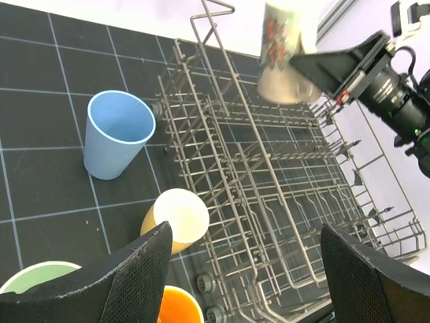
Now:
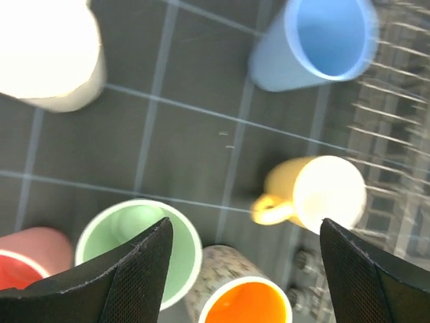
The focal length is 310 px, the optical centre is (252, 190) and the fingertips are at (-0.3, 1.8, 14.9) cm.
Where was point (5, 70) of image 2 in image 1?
out of view
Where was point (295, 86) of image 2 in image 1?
[126, 164]
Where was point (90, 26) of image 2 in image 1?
out of view
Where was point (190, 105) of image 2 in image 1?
[48, 214]
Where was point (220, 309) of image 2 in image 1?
out of view
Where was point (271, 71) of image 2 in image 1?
[100, 160]
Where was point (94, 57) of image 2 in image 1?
out of view
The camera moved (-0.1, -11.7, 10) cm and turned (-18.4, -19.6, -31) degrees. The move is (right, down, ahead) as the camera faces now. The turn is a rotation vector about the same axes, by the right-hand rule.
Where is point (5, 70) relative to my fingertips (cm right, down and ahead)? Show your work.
In image 1: out of view, so can't triangulate
Depth ≈ 20.0 cm
Right of the camera ≈ -16.2 cm
Down from the camera ≈ -7.9 cm
Offset = (right, down, depth) − fingertips = (-16.2, -7.9, 20.0) − (-0.3, 1.8, 14.9) = (-15.9, -9.7, 5.1) cm
Would closing now pinch that exact spot? no
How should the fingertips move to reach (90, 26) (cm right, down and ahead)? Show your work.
In image 1: out of view, so can't triangulate
Depth ≈ 21.4 cm
Right of the camera ≈ -11.4 cm
Down from the camera ≈ -11.5 cm
Offset = (right, down, depth) − fingertips = (-11.4, -11.5, 21.4) − (-0.3, 1.8, 14.9) = (-11.1, -13.3, 6.5) cm
Would closing now pinch that exact spot? no
